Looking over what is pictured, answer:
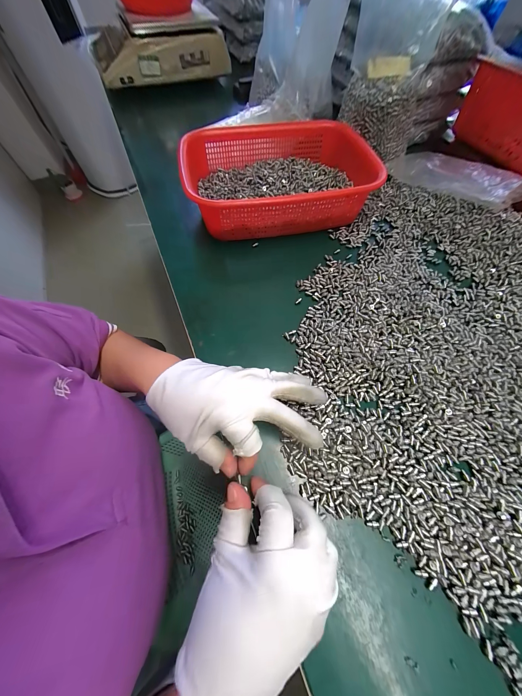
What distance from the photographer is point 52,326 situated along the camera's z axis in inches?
9.15

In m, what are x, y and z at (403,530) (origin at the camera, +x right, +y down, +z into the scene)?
(0.121, 0.154, 0.197)

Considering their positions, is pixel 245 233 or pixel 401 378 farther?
pixel 245 233

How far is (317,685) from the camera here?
159 millimetres

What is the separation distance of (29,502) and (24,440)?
0.135 feet

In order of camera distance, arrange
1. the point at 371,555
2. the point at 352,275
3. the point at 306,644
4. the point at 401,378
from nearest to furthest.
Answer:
the point at 306,644
the point at 371,555
the point at 401,378
the point at 352,275

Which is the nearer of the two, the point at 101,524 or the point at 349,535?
the point at 101,524

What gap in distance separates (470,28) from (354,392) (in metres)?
0.62

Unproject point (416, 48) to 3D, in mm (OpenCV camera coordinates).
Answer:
(223, -429, 335)

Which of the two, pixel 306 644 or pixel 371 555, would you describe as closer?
pixel 306 644

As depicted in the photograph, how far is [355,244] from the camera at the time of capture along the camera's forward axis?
36.3 cm

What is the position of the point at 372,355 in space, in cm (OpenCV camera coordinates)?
(12.6, 0.8, 26.5)

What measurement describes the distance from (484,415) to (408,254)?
0.24 m

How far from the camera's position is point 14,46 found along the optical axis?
1.51 meters

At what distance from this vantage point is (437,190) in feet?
1.28

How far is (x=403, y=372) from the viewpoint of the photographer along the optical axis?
0.26 m

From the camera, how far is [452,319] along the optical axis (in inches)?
11.65

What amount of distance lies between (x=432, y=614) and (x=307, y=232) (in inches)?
17.35

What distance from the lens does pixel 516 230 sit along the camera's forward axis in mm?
339

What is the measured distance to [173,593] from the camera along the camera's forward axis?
0.952 ft

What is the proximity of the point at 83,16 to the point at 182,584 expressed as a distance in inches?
119.68

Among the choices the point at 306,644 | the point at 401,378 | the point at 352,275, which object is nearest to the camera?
the point at 306,644
